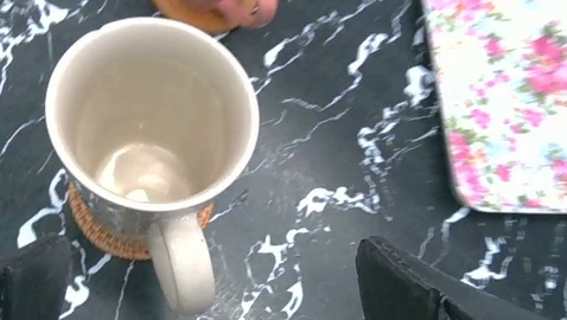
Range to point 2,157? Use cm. Somewhere near 33 centimetres.
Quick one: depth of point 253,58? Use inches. Roughly 16 inches from the viewpoint.
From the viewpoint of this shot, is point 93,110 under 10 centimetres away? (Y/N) N
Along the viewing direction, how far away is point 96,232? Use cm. Roughly 33 centimetres from the viewpoint.
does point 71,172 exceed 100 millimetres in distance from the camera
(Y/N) Y
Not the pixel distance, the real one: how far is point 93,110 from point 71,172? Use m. I get 0.06 metres.
